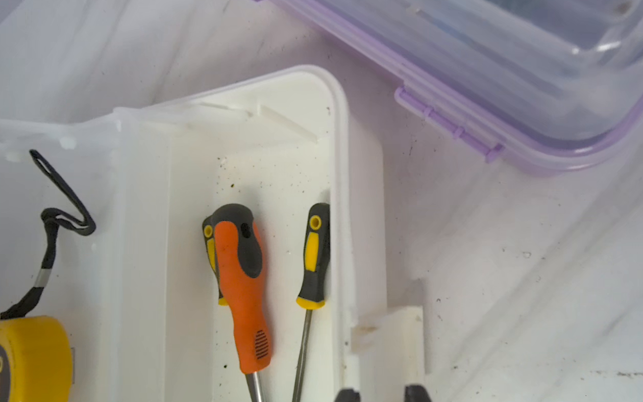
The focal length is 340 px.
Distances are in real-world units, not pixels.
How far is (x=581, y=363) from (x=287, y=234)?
0.593 ft

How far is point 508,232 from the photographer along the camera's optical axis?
0.585ft

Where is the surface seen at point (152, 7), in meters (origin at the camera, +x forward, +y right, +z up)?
(0.352, -0.150, 0.165)

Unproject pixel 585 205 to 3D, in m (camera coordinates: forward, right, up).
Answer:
(0.161, 0.140, -0.002)

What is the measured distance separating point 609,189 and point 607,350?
77mm

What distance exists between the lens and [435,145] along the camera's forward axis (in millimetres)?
204

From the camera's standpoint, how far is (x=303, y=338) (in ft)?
0.693

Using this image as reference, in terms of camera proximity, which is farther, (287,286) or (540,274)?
(287,286)

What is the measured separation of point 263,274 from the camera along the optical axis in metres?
0.229

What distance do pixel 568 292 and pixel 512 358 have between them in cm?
4.5

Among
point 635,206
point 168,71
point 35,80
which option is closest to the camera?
point 635,206

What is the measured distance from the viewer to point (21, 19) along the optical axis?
0.464 meters

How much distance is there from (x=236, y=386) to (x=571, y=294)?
207mm

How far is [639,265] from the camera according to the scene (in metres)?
0.147

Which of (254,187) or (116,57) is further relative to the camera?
(116,57)

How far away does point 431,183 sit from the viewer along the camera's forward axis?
0.665ft

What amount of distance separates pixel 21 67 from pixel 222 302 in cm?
39.8

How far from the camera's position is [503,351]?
6.80 inches

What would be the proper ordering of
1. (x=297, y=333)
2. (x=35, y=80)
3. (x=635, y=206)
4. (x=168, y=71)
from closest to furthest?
(x=635, y=206) < (x=297, y=333) < (x=168, y=71) < (x=35, y=80)

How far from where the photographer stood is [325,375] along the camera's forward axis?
0.678 feet

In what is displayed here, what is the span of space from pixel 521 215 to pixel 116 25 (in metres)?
0.400

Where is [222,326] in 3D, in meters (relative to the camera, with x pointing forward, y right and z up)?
(0.239, -0.063, -0.078)

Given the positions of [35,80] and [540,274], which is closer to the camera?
[540,274]
